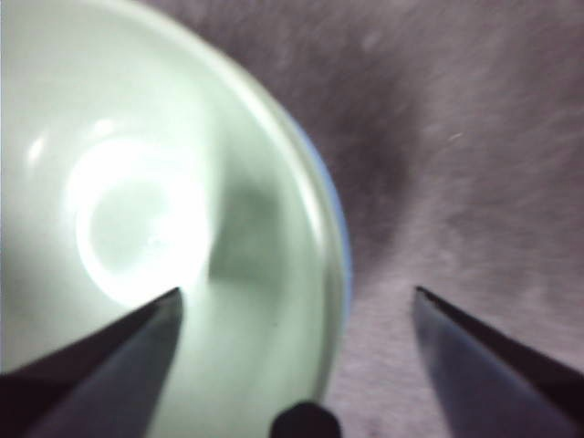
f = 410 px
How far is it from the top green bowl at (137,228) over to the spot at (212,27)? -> 3.6 inches
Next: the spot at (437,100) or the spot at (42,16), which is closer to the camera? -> the spot at (42,16)
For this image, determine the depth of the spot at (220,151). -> 5.6 inches
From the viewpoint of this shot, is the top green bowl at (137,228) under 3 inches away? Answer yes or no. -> no
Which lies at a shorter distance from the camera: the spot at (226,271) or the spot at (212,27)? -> the spot at (226,271)
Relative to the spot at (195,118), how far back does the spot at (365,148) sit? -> 1.1 inches
